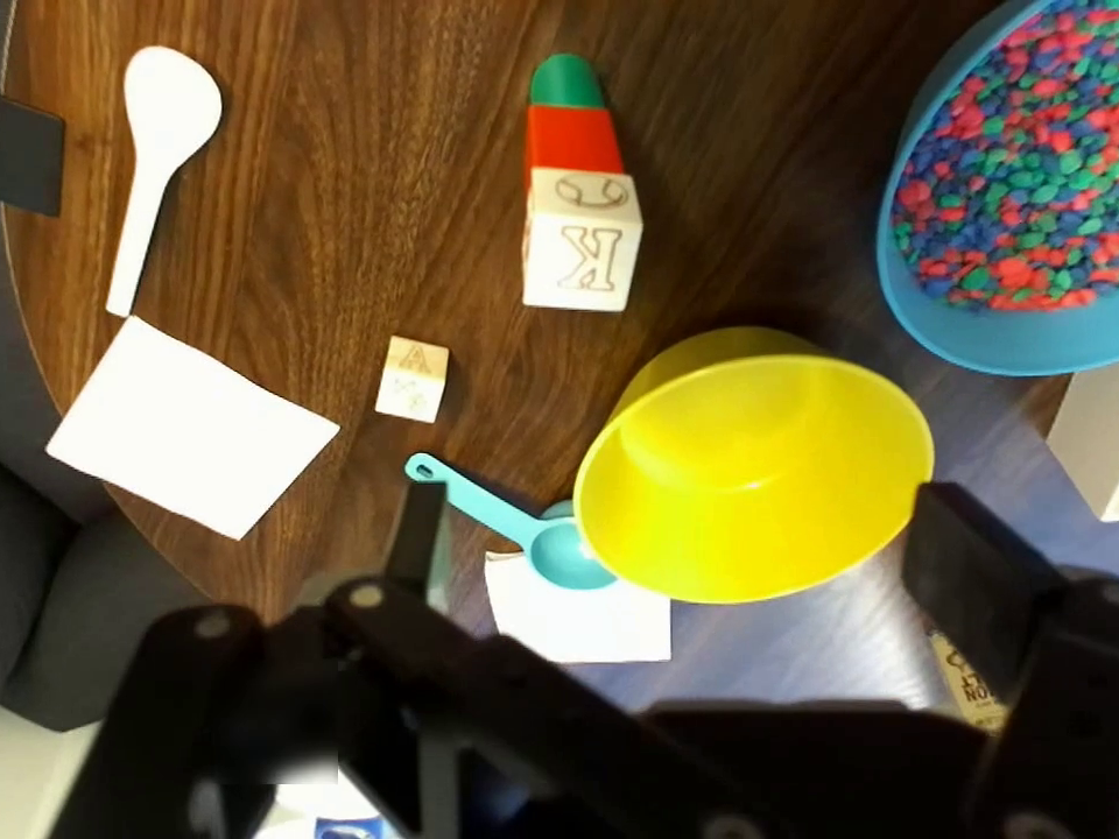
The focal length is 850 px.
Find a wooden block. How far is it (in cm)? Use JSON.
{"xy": [413, 380], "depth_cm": 44.0}
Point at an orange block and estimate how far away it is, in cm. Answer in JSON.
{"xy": [569, 132], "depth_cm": 27.8}
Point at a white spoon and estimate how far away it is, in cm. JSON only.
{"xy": [175, 106], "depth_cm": 35.3}
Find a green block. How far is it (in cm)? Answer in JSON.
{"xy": [563, 83], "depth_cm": 32.9}
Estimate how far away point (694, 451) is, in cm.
48.4
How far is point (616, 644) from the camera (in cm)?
63.1
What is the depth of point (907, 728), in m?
0.093
